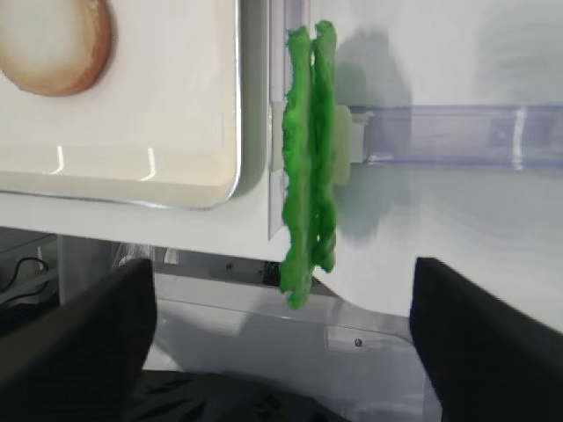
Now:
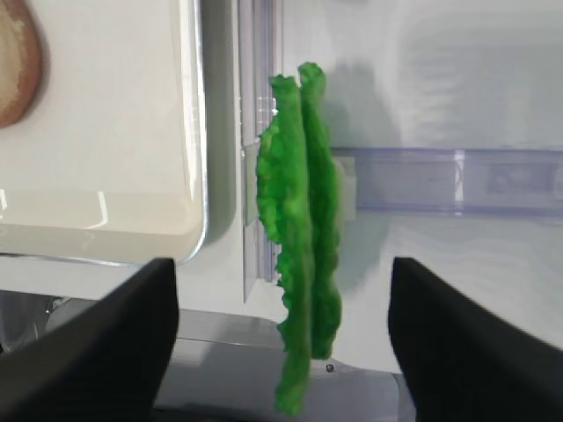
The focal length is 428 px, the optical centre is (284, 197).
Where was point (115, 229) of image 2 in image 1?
[161, 180]
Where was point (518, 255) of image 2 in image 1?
[520, 207]
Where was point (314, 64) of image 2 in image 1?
[326, 21]
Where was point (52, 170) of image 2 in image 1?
[114, 128]
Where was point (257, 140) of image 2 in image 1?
[284, 99]
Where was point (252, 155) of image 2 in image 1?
[280, 112]
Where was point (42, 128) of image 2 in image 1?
[108, 92]
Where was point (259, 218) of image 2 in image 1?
[284, 171]
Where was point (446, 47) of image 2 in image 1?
[453, 13]
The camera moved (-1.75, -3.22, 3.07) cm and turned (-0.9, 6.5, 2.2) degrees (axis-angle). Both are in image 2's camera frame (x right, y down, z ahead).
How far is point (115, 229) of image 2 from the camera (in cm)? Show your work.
In image 1: (161, 180)
Lens distortion: small
Without the rotation = (161, 180) rotated by (0.9, -6.5, -2.2) degrees = (106, 178)
Shift in y = 178 − 229 = -51 px
Pixels from centre = 178 − 197 = -19 px
Depth = (focal length × move down − pixels from centre × move ahead) / shift = (428 × (-3.22) − (-19) × 3.07) / (-51) = (-1378.16 − (-58.33)) / (-51) = -1319.83 / (-51) = 25.9 cm
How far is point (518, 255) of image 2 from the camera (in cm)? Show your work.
In image 1: (520, 207)
Lens distortion: small
Without the rotation = (520, 207) rotated by (0.9, -6.5, -2.2) degrees = (460, 192)
Shift in y = 192 − 255 = -63 px
Pixels from centre = 192 − 197 = -5 px
Depth = (focal length × move down − pixels from centre × move ahead) / shift = (428 × (-3.22) − (-5) × 3.07) / (-63) = (-1378.16 − (-15.35)) / (-63) = -1362.81 / (-63) = 21.6 cm
